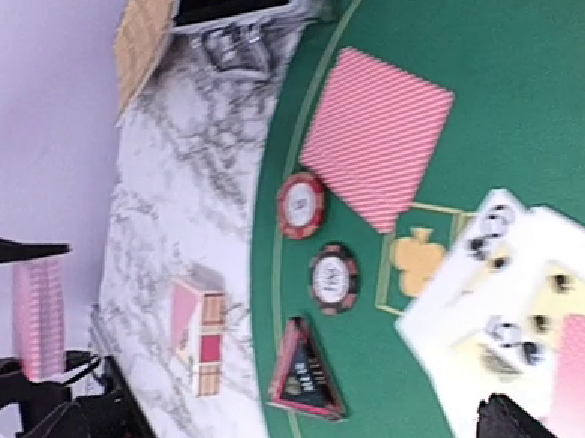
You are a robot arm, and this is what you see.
Would packing the red-backed card at (380,116) away shrink the tally of items left of the gripper in the camera's view?
no
Which side of the photo, top or bottom, should a crop start from so that the red-backed card at (380,116) disappears before the red-white chip at (303,192)?
top
